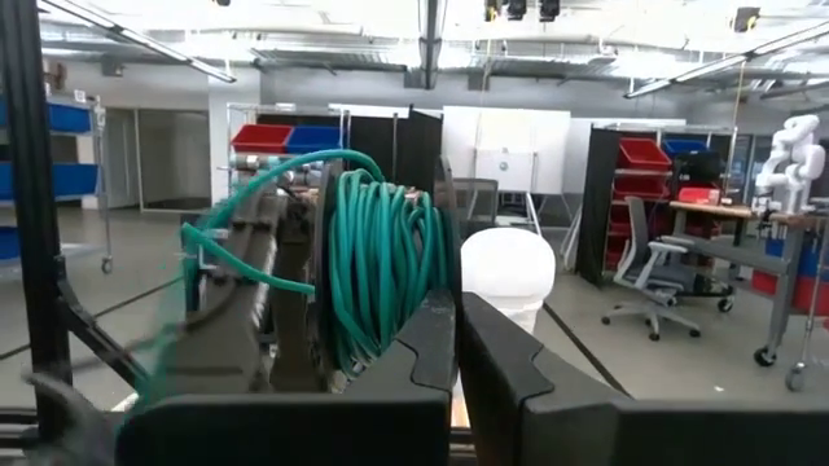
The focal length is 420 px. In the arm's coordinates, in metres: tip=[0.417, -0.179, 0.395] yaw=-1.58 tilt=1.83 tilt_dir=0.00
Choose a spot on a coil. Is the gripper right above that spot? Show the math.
Coil: pixel (376, 259)
Spot straight below the gripper: (456, 307)
Error right in the image ≈ -0.022 m
Error up in the image ≈ 0.008 m
Image right, in the arm's axes = (cos(yaw), sin(yaw)) = (cos(-1.58), sin(-1.58)) = (-0.009, -1.000)
Image up, in the arm's axes = (-sin(yaw), cos(yaw)) = (1.000, -0.009)
Move = error right × image right + error up × image up = -0.022 × (-0.009, -1.000) + 0.008 × (1.000, -0.009) = (0.008, 0.022) m
Target = tip + move = (0.417, -0.179) + (0.008, 0.022) = (0.425, -0.157) m
Distance to move = √(0.008² + 0.022²) = 0.023 m
Lined up (within 0.02 m)? 0.023 ≥ 0.02, so no
